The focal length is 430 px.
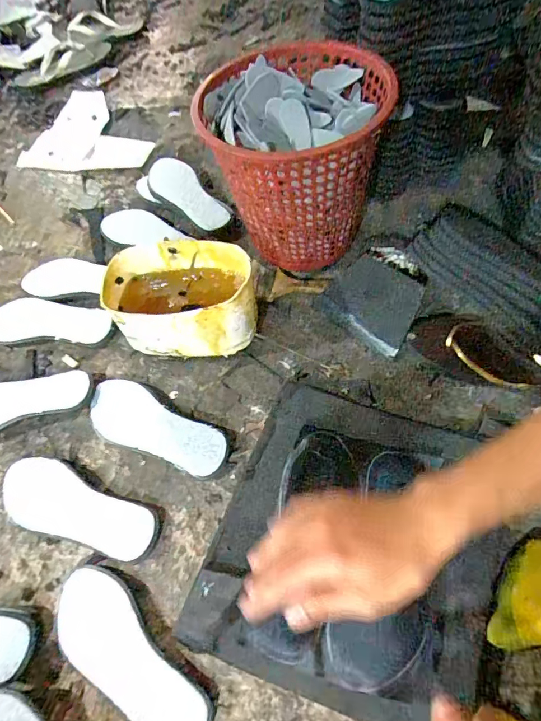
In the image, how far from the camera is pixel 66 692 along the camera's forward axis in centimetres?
48.5

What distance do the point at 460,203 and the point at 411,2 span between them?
0.870 feet

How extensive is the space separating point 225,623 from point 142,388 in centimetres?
32.0

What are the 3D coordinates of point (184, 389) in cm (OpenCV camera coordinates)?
(-12.7, 4.3, 64.2)

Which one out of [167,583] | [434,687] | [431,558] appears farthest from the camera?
[167,583]

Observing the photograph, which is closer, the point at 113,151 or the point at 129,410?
the point at 129,410

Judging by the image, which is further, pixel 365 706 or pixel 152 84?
pixel 152 84

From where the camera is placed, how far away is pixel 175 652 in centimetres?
48.2

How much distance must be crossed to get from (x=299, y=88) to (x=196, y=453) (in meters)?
0.470

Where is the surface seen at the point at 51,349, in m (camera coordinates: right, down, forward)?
(-0.348, -0.017, 0.693)

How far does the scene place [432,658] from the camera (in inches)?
17.18

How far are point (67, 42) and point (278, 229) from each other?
0.913m

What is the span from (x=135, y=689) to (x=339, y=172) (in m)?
0.638

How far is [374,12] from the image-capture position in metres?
0.558

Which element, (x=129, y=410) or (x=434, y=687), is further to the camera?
(x=129, y=410)

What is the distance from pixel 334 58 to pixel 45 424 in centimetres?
66.2

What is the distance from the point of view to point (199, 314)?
1.821ft

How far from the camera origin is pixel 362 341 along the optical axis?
2.100 feet

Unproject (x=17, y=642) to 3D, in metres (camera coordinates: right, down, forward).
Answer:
(-0.283, 0.315, 0.485)

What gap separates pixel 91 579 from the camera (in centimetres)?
52.2

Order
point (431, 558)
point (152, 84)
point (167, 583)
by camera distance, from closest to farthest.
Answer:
point (431, 558) < point (167, 583) < point (152, 84)

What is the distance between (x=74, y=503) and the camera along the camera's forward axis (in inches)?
21.85

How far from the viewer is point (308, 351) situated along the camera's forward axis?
654mm
